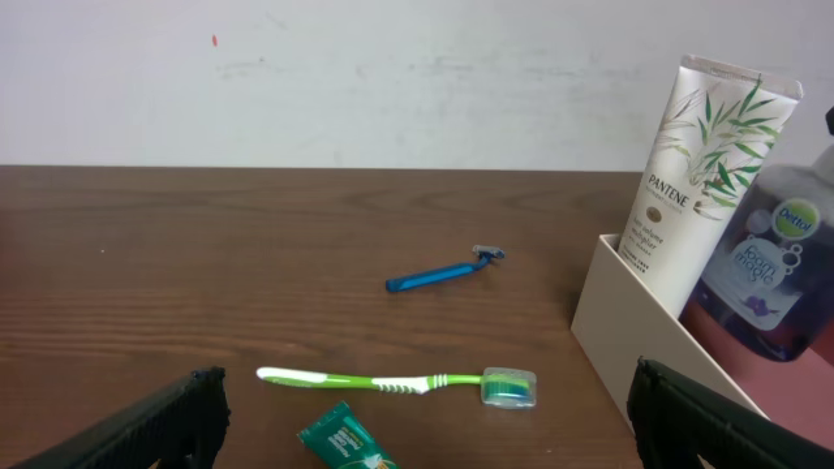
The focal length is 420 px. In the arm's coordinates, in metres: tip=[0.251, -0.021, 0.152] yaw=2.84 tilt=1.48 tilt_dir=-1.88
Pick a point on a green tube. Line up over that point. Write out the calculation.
Green tube: pixel (336, 437)
Where the gripper would land: below the image
Offset right in the image ~ -0.038 m
Offset up in the image ~ 0.086 m
Image right, in the arm's axes = (cos(yaw), sin(yaw)) = (cos(2.84), sin(2.84)) = (-0.955, 0.297)
Image up, in the arm's axes = (-sin(yaw), cos(yaw)) = (-0.297, -0.955)
Move = offset right * image right + offset up * image up = -0.038 * (-0.955, 0.297) + 0.086 * (-0.297, -0.955) = (0.011, -0.093) m
Goal = tip + move = (0.251, -0.021) + (0.011, -0.093) = (0.262, -0.114) m
Distance to move = sqrt(0.011**2 + (-0.093)**2) = 0.094 m
Lined up already (within 0.02 m)? 0.094 >= 0.02, so no
